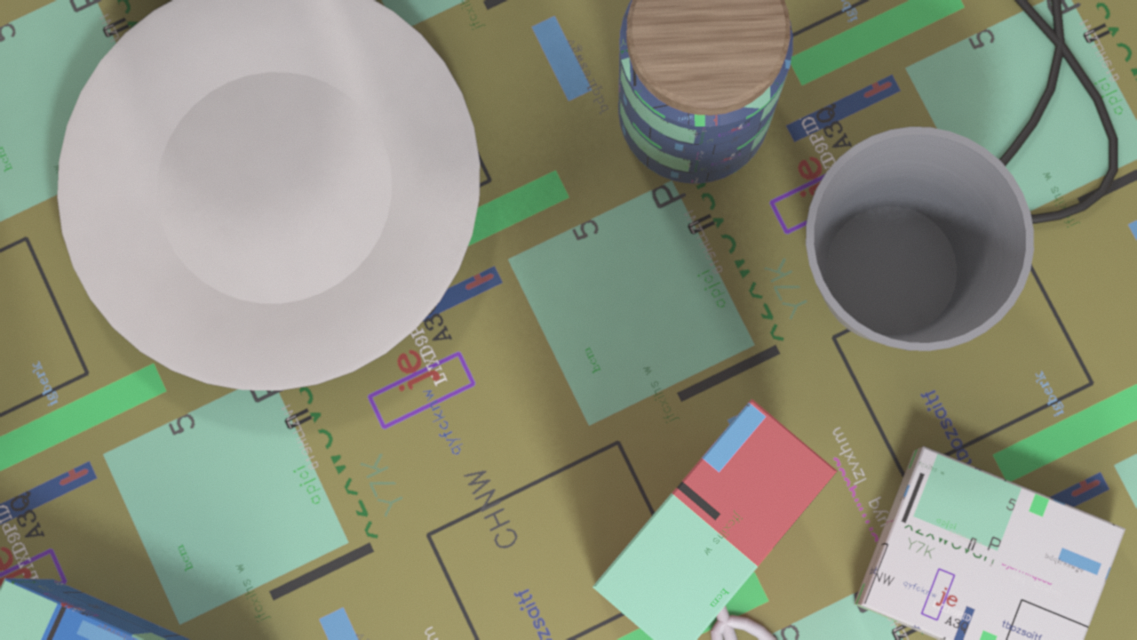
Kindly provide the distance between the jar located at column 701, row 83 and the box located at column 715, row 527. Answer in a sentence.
Measured point to point, the jar located at column 701, row 83 and the box located at column 715, row 527 are 17.4 cm apart.
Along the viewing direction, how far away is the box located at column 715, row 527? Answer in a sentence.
Along the camera's viewing axis, the box located at column 715, row 527 is 66.4 cm out.
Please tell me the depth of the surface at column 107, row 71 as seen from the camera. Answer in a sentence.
From where the picture was taken, the surface at column 107, row 71 is about 85.8 cm away.
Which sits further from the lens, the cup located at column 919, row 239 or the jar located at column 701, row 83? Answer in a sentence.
Comparing the cup located at column 919, row 239 and the jar located at column 701, row 83, the more distant object is the cup.
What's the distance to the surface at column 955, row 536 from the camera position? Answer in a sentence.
Judging by eye, the surface at column 955, row 536 is 81.4 cm from the camera.
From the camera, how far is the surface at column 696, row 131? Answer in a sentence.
The image puts the surface at column 696, row 131 at a depth of 76.1 cm.
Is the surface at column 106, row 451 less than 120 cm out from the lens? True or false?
True.
